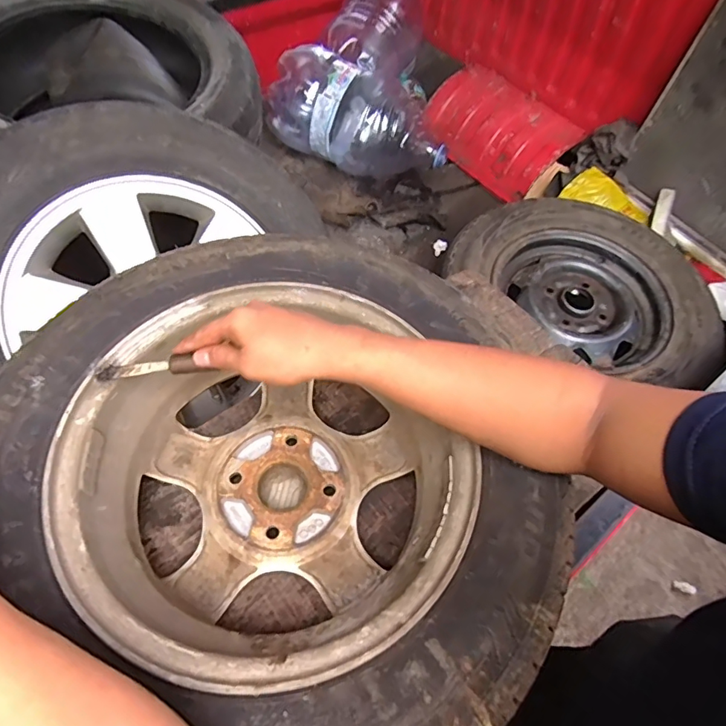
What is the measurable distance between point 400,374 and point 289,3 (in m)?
1.400

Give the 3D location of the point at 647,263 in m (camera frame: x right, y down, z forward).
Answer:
(0.583, -0.205, 0.993)

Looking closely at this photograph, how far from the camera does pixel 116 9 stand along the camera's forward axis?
0.932 meters

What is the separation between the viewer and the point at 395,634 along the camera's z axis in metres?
0.345

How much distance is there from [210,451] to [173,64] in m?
0.894

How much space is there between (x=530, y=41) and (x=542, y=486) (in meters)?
1.289

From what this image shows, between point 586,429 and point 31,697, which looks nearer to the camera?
point 31,697

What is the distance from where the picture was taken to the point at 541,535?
374mm

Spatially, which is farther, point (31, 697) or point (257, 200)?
point (257, 200)

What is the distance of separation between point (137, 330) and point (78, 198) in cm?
26.8

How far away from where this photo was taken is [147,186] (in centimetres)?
63.4

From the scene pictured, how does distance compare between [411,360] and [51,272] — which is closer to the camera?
[411,360]

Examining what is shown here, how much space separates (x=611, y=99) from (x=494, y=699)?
54.79 inches

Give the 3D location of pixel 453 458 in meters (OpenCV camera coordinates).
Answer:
(0.080, 0.085, 0.429)

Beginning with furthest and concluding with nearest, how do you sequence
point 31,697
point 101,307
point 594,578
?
point 594,578, point 101,307, point 31,697

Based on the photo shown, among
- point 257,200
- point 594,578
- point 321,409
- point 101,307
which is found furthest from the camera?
point 594,578

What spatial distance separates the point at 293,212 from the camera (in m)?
0.714

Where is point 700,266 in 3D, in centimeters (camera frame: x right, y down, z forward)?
(77.3, -22.2, 110.9)

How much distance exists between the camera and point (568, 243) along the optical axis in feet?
3.363

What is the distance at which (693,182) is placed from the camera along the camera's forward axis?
104.8 centimetres

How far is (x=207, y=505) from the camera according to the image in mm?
497

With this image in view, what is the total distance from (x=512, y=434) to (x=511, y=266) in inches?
28.30

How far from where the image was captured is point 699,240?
3.635ft
